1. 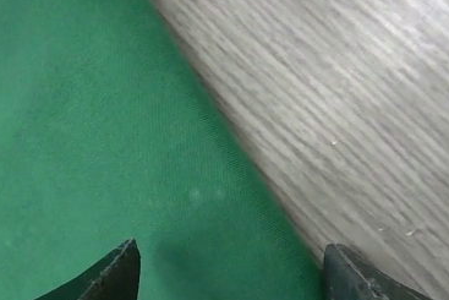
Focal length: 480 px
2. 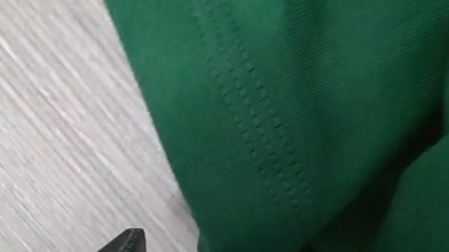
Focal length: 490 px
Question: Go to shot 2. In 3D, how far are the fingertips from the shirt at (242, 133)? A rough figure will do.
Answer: 5 centimeters

